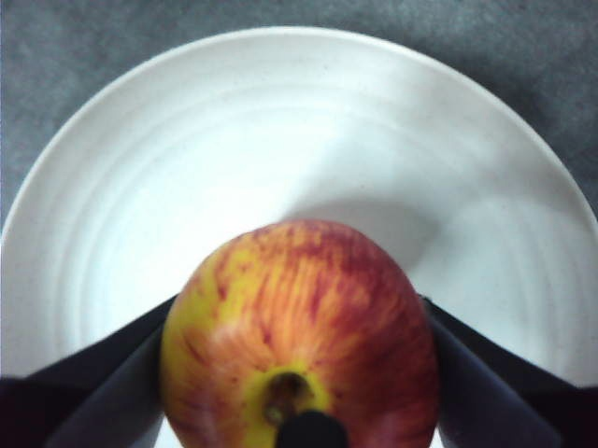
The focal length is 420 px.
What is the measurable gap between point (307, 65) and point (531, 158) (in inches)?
2.81

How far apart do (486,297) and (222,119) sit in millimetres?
106

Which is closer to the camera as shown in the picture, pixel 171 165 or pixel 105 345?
pixel 105 345

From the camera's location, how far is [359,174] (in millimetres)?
145

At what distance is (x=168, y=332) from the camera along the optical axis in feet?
0.32

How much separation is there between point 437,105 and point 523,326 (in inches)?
2.93

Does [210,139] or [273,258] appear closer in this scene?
[273,258]

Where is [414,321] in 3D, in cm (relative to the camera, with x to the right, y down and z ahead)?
(2.4, 2.2, 9.4)

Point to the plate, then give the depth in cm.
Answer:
[280, 140], 14.5 cm

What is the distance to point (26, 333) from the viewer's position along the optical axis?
0.15m

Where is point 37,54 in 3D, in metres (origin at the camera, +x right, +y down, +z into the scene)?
(-0.105, -0.066, 0.165)

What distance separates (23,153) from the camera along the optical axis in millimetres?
168

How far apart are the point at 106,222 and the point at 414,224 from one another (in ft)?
0.36

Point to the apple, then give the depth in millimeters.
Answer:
(300, 327), 84 millimeters

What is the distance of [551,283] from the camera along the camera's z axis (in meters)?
0.13

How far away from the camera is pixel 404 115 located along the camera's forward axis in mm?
132

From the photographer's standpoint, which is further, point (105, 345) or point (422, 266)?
point (422, 266)

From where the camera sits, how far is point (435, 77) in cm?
12.2

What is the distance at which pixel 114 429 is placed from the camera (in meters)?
0.09
